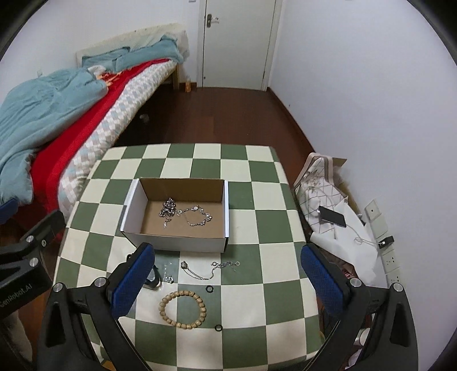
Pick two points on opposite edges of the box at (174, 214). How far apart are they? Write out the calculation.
Real size ≈ 13.4 cm
Edge pixels: (174, 251), (176, 178)
Size in the image = √((176 - 174)² + (251 - 178)²) = 73 px
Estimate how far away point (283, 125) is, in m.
1.490
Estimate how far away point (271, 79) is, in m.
1.855
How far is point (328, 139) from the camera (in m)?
0.962
